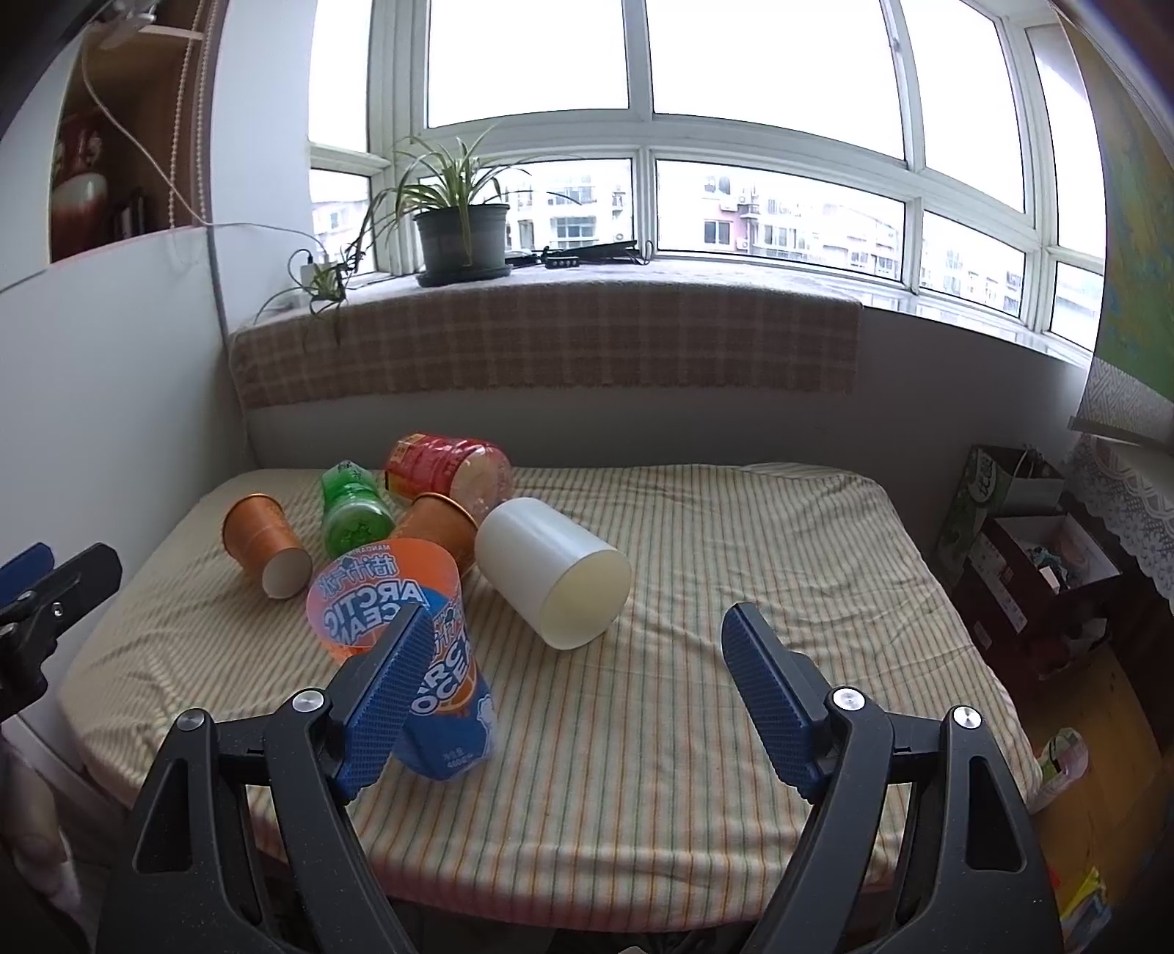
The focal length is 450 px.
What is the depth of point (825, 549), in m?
0.344
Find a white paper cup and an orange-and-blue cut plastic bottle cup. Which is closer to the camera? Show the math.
White paper cup: at (564, 577), depth ≈ 24.6 cm
Orange-and-blue cut plastic bottle cup: at (352, 601), depth ≈ 16.1 cm
Compare the depths: 16.1 < 24.6
Closer: orange-and-blue cut plastic bottle cup
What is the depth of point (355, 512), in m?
0.322
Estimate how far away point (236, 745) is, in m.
0.055
